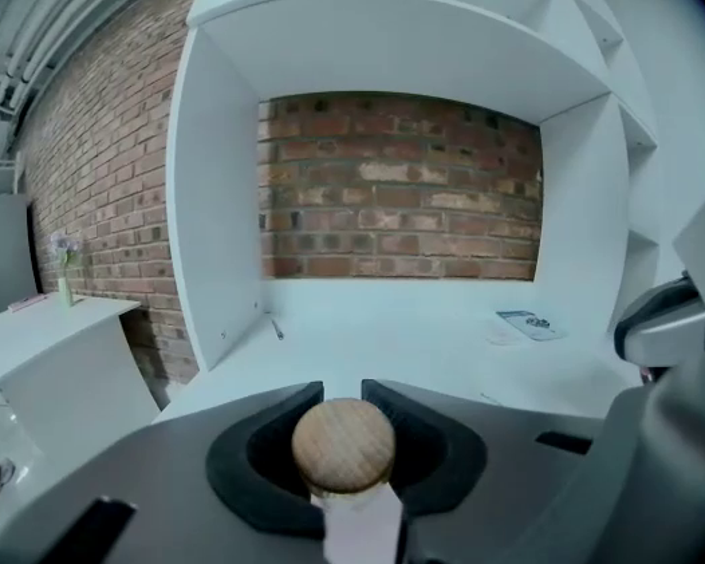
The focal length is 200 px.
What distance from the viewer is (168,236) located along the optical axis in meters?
0.48

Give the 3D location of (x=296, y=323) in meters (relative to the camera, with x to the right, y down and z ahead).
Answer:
(-0.116, 0.088, 0.409)

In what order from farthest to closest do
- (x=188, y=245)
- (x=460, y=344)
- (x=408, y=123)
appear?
(x=408, y=123), (x=460, y=344), (x=188, y=245)

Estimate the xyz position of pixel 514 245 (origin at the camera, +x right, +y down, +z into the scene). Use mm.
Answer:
(470, -106, 506)

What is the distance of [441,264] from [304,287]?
35.5 cm

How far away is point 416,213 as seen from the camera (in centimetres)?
48.3

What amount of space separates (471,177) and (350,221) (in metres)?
0.34

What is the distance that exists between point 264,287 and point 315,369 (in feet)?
0.82

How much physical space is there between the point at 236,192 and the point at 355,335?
0.34 m

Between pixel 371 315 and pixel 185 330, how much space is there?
0.64 m

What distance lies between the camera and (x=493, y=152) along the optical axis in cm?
43.8

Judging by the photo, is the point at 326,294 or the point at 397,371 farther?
the point at 326,294

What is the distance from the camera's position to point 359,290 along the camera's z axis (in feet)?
1.48

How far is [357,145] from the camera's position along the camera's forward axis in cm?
43.6

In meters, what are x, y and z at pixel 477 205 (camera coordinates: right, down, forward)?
(0.332, -0.201, 0.477)

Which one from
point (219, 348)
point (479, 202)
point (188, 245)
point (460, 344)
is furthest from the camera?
point (479, 202)

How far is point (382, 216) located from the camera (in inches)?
19.05

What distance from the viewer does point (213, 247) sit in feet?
0.85

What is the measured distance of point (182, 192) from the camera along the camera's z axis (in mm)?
188

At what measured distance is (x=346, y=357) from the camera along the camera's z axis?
0.31 metres

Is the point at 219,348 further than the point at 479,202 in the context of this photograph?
No

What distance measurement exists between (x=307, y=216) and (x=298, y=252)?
9.5 cm

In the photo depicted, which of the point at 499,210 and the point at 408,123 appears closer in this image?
the point at 408,123
